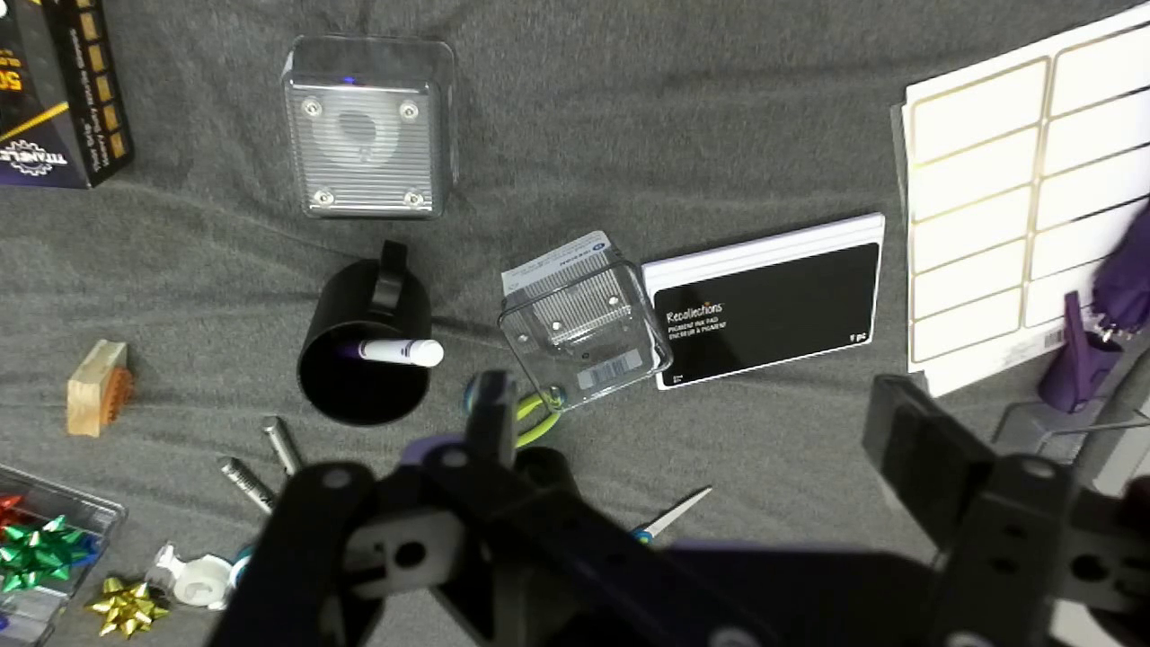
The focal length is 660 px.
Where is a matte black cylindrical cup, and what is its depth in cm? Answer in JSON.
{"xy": [373, 306], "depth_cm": 42.1}
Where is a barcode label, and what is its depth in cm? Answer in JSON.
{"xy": [616, 367], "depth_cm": 50.0}
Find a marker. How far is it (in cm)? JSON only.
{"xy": [397, 351], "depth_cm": 41.8}
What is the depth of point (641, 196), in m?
0.50
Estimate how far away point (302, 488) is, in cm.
10.4
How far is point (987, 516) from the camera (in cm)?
9.5
